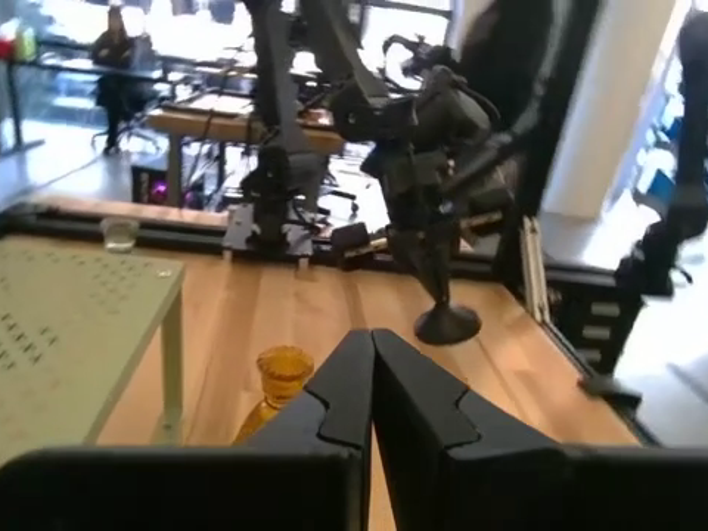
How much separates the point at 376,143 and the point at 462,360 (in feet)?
0.850

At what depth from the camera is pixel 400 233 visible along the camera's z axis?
0.520 m

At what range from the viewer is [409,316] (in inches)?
24.32

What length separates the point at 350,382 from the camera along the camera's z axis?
77 mm

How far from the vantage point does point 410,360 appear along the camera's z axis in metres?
0.087

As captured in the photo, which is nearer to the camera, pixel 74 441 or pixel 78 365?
pixel 74 441

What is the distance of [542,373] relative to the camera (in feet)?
1.771

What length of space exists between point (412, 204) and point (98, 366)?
0.363 m

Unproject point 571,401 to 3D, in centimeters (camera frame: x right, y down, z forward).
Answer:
(22.2, 14.0, 49.8)

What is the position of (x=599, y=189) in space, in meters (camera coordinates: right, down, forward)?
(2.069, -0.641, 4.132)

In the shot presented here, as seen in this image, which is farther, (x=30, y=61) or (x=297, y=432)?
(x=30, y=61)

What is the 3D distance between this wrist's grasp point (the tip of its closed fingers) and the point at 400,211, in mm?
418

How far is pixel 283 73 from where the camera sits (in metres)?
0.610

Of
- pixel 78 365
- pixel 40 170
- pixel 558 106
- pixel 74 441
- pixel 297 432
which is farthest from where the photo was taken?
pixel 40 170

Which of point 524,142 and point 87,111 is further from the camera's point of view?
point 87,111

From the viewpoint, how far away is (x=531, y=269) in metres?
0.700

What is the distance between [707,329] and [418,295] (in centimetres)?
301.5

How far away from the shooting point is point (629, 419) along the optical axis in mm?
485

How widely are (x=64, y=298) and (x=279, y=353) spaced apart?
5.58 inches

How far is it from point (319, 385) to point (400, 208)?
1.484ft

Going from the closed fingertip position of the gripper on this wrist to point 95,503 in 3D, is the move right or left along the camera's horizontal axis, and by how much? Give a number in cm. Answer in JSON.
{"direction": "left", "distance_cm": 2.4}

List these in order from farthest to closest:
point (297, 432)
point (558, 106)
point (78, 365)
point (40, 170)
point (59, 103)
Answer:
point (59, 103)
point (40, 170)
point (558, 106)
point (78, 365)
point (297, 432)

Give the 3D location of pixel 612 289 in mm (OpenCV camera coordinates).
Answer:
(409, 39, 775)

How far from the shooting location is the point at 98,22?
11.814ft

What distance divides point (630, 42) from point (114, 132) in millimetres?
4145

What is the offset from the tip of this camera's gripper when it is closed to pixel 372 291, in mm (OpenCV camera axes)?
(20, 16, 556)

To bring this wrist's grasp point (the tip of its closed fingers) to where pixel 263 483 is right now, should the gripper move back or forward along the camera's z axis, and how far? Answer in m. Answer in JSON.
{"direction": "back", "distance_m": 0.075}
